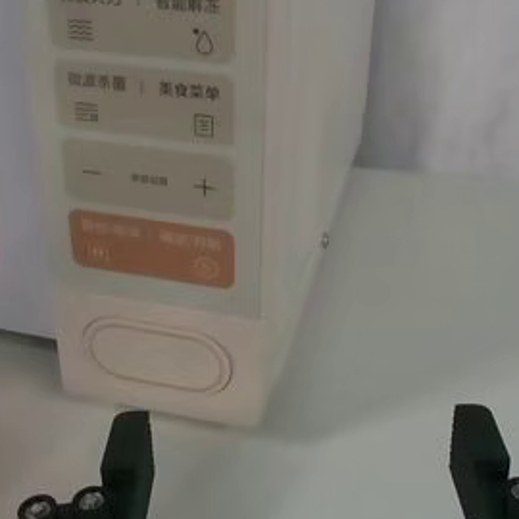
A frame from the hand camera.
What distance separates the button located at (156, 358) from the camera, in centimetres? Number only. 27.8
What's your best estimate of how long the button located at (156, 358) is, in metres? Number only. 0.057
